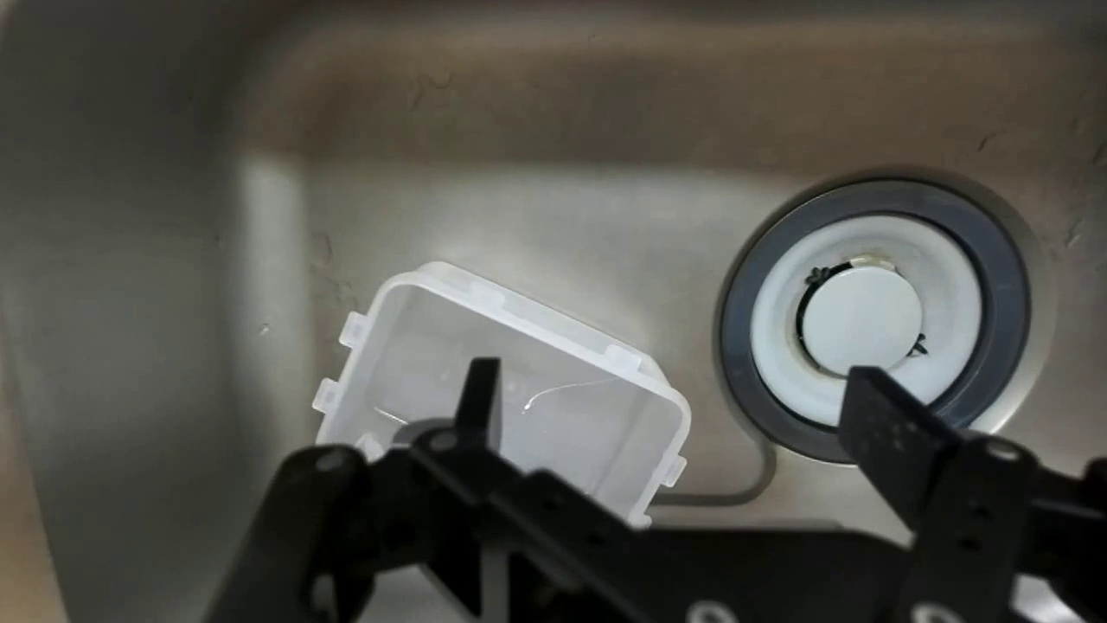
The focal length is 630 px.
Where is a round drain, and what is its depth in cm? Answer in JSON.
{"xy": [861, 319], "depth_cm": 41.2}
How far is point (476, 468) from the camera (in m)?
0.11
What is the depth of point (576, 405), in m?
0.41
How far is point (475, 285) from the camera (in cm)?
33.1
